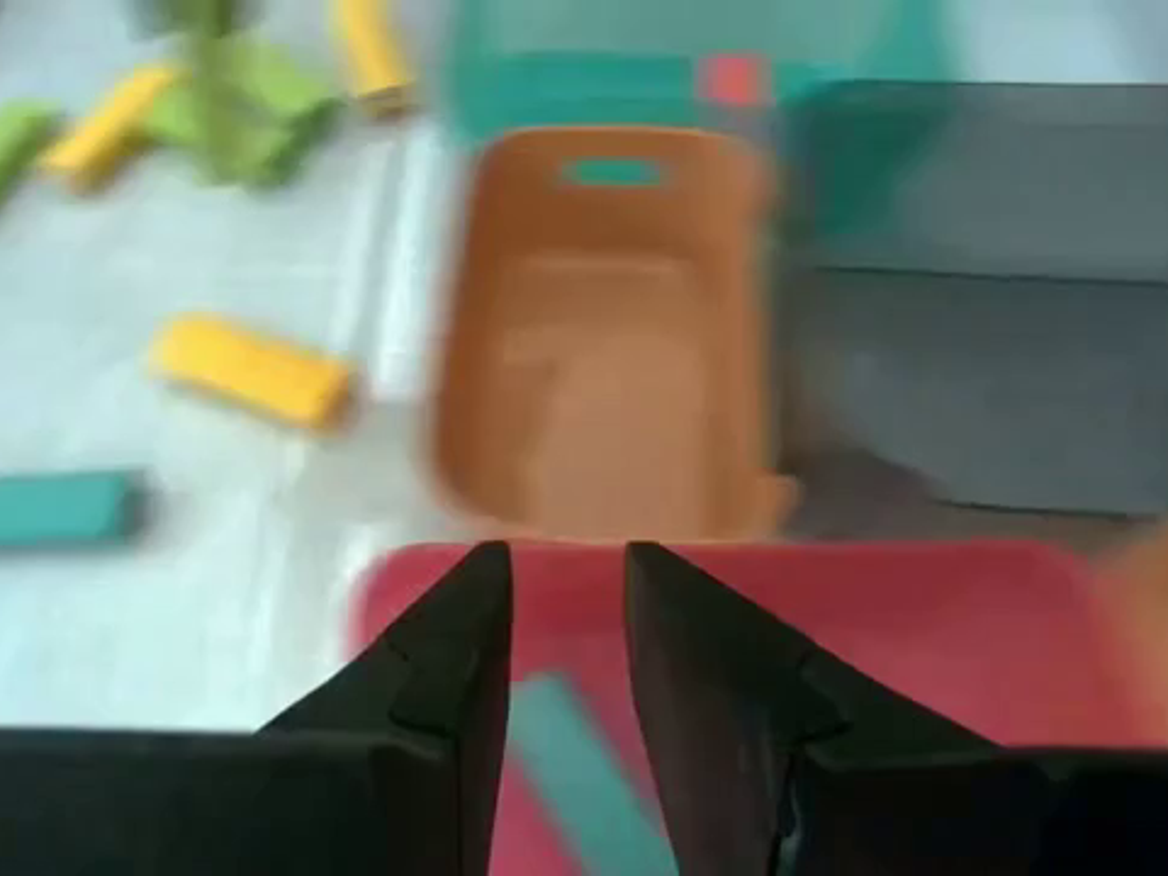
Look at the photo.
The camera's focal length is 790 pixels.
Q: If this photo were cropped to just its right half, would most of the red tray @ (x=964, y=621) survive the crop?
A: Yes.
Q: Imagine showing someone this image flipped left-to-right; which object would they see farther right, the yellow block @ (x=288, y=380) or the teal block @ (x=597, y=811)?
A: The yellow block.
